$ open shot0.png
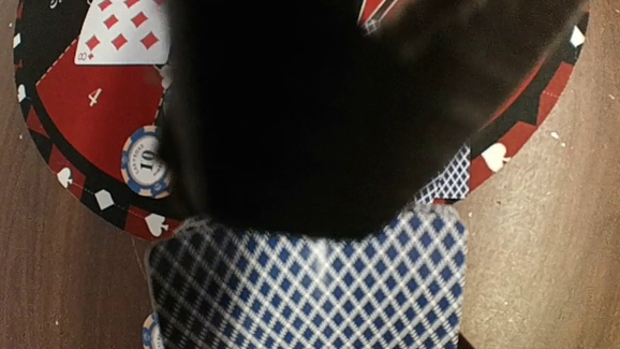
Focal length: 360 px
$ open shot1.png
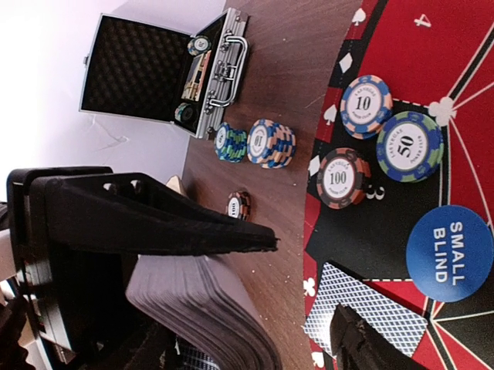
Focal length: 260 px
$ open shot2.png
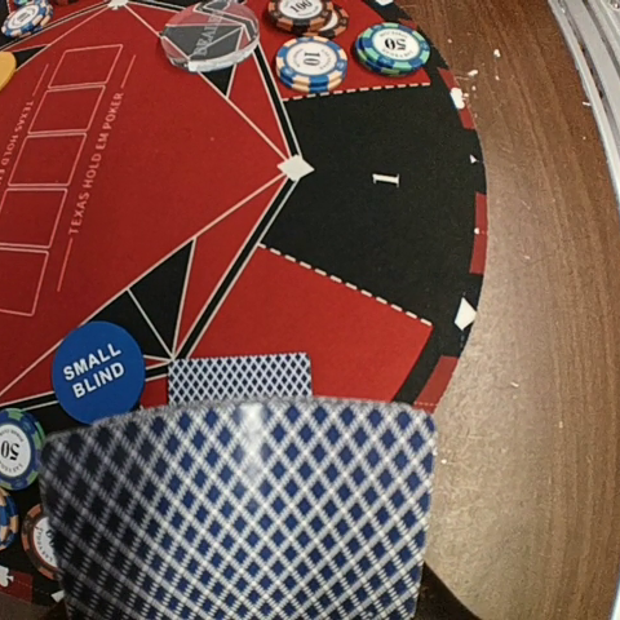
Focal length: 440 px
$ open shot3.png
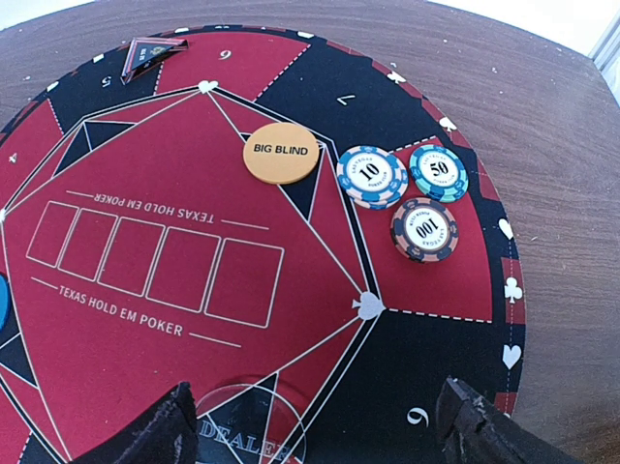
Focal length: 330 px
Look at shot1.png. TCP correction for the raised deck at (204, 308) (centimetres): 1 to the left; 4 up
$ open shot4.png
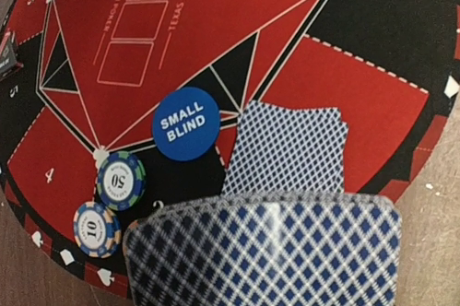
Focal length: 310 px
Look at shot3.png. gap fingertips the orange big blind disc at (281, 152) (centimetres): 16
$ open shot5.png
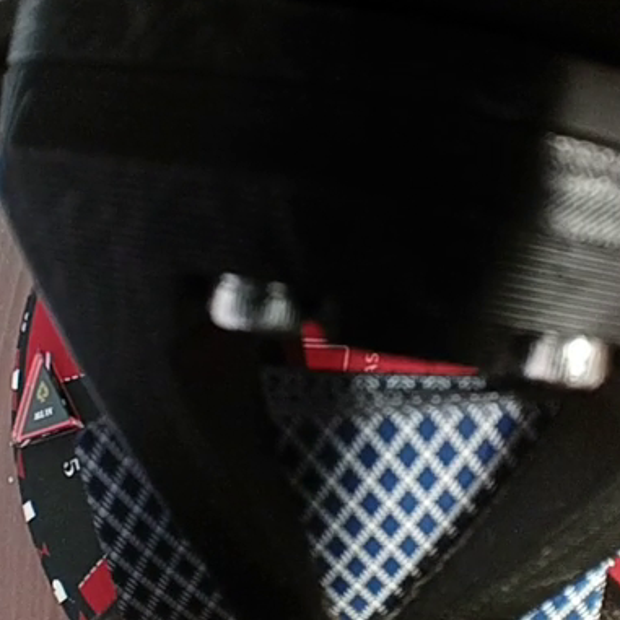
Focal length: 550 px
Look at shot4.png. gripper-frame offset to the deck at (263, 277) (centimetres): 0 to the left; 4 up; 2 back
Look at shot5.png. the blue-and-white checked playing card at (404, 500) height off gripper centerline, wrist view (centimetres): 4 up
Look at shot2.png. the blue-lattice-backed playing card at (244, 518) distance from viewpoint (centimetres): 6
